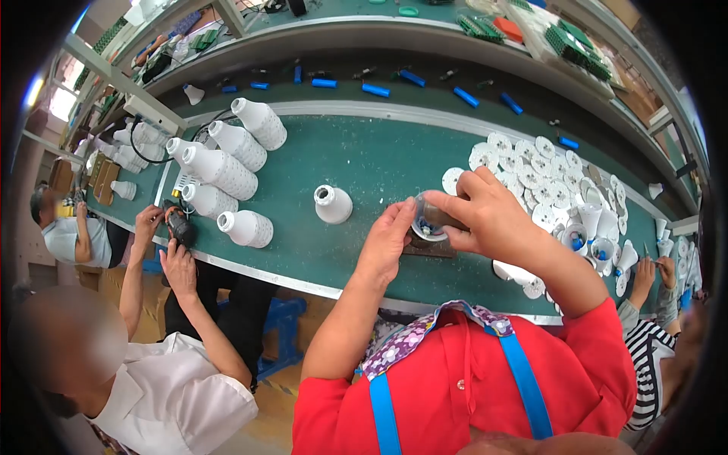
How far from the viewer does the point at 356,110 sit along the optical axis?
0.466 meters

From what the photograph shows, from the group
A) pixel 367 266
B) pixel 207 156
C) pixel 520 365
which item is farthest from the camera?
pixel 207 156

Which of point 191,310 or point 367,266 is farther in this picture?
point 191,310

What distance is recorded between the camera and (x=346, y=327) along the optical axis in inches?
11.12

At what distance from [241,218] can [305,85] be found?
1.270ft

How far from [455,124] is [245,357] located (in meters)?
0.808

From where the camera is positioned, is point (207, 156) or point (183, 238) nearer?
point (207, 156)

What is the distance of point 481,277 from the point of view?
0.387 metres

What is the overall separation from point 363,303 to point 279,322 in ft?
2.621

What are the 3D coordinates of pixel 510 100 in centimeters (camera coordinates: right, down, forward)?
(36.4, -34.0, 41.4)

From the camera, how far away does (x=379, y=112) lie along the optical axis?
460mm

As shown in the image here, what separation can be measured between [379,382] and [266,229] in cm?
33.7

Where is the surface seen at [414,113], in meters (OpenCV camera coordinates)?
(0.112, -0.275, 0.452)

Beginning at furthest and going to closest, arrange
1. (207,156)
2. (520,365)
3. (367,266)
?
1. (207,156)
2. (367,266)
3. (520,365)

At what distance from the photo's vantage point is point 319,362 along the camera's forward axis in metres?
0.279

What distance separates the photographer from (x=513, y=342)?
192mm

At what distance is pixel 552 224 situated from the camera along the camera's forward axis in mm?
362

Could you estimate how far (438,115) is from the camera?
44.5 cm

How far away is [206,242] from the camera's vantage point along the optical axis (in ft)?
1.502

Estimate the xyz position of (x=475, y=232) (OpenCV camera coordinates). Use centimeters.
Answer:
(10.8, -0.5, 20.7)

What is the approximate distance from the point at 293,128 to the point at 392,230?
0.366 m

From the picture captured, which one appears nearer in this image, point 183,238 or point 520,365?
point 520,365

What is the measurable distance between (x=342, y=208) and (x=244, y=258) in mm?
235
